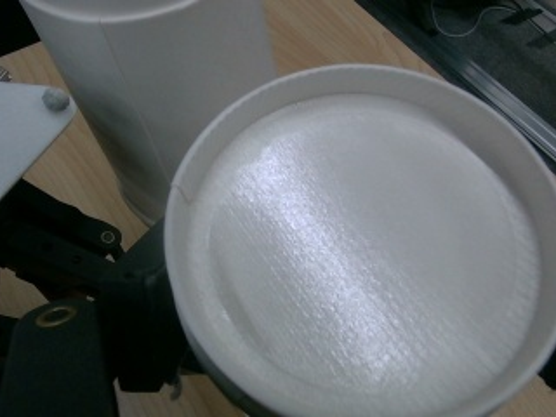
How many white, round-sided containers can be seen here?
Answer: Two white, round-sided containers can be seen.
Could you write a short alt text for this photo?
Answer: A round white container with a shiny, ridged surface inside its rim is seen up close beside black gripper parts on a wooden table.
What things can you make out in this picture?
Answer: There are two white round-sided containers, black mechanical parts, a white flat piece at the left edge, a wood-grain tabletop and a light-coloured cable in the background.
Work out how far point (297, 370) is from the camera's viewpoint. Use inches. Digits only.
Answer: 2.6
